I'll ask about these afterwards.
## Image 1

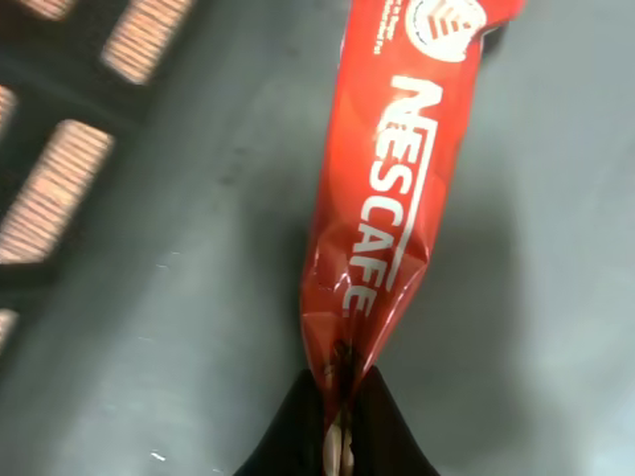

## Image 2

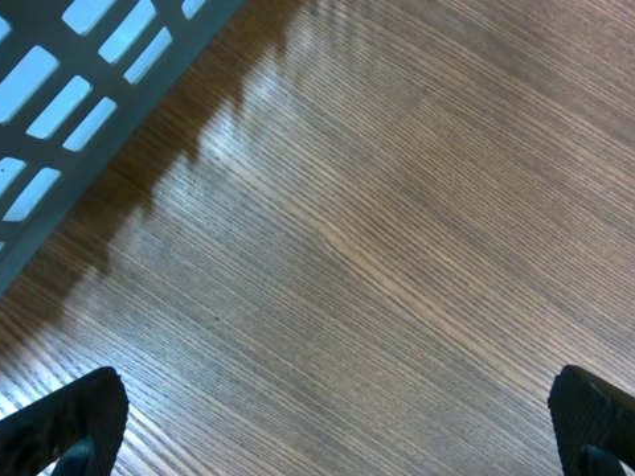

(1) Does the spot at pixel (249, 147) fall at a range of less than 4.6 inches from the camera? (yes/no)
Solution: no
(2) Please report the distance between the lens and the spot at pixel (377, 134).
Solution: 8.9 inches
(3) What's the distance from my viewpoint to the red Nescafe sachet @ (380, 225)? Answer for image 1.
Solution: 3.3 inches
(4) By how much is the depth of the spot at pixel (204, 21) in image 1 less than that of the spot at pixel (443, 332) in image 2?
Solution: 5.0 inches
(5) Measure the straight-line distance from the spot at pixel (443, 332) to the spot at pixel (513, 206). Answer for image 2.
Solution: 3.0 inches
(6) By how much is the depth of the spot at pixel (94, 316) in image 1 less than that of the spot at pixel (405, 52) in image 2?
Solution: 5.3 inches
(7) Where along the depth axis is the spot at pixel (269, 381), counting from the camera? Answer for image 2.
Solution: 8.7 inches
